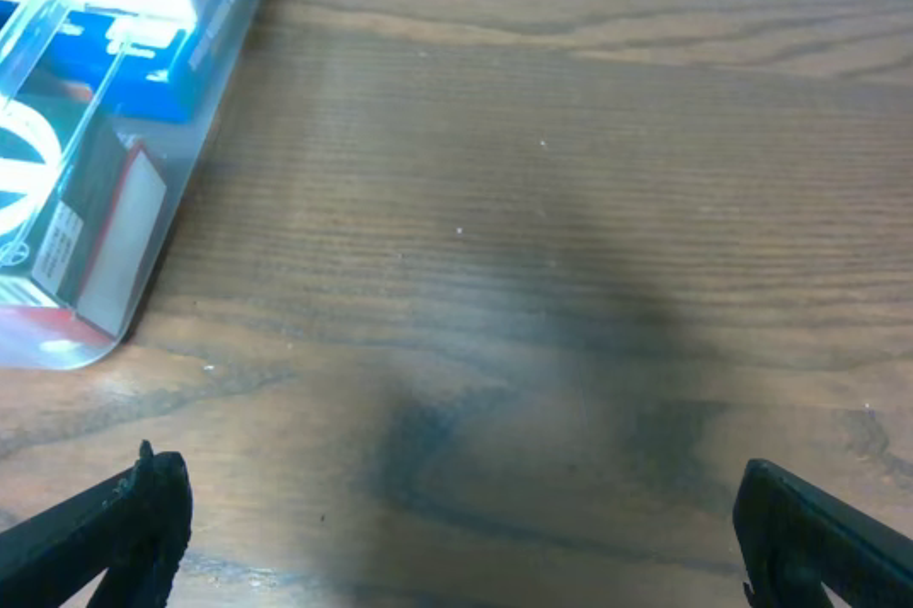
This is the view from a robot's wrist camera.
The Euclidean distance from the gripper fingertips to the container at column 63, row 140 is 160mm.
